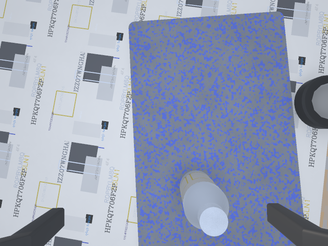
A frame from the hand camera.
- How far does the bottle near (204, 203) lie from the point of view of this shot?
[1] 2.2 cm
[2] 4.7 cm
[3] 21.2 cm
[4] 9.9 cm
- 3
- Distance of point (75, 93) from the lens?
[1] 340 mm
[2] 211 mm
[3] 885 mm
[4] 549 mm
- 1
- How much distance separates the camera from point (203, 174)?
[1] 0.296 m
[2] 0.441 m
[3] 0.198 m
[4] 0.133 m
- 1
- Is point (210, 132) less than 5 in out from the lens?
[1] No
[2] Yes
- 1
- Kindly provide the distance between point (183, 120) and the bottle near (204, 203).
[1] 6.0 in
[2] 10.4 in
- 1
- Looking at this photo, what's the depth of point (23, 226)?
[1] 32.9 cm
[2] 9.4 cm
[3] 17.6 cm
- 1
